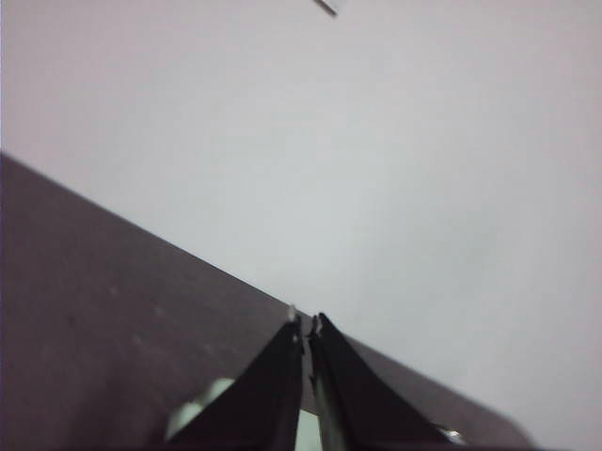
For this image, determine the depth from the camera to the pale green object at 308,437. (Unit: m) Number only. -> 0.418
